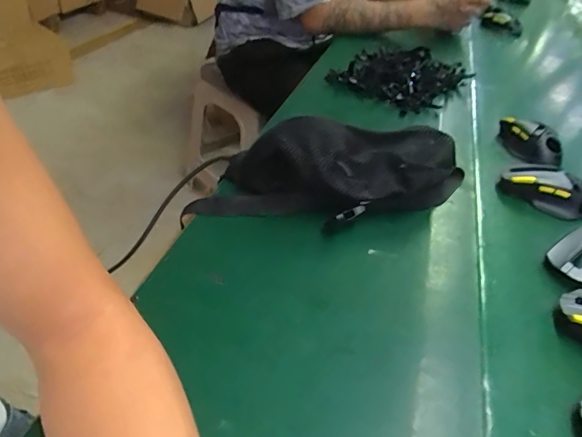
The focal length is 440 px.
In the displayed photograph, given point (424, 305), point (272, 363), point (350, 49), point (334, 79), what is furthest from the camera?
point (350, 49)

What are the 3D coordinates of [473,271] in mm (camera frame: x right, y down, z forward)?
(186, 54, 443)

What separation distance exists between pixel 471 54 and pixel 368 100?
58.4 centimetres

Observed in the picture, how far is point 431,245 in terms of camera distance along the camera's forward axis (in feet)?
1.520

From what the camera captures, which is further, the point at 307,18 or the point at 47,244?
the point at 307,18

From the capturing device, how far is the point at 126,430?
9.25 inches

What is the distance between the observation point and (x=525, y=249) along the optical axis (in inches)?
19.15

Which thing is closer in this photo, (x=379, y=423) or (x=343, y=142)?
(x=379, y=423)

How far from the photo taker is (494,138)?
676 mm

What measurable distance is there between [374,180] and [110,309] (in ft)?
0.967

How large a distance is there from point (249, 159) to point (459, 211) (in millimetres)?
254

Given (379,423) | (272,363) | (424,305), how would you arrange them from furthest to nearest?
(424,305), (272,363), (379,423)

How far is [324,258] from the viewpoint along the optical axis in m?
0.444

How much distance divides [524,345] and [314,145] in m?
0.271

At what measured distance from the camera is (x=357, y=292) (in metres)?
0.417

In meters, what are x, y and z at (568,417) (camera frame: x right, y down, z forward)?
(0.209, 0.149, 0.327)

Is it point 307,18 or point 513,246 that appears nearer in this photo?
point 513,246

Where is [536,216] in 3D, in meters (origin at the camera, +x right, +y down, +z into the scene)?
(0.298, -0.002, 0.529)

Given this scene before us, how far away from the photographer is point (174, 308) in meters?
0.366

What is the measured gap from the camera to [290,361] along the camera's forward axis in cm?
34.9

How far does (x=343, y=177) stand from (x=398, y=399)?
22.3 cm

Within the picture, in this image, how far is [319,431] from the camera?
1.003ft
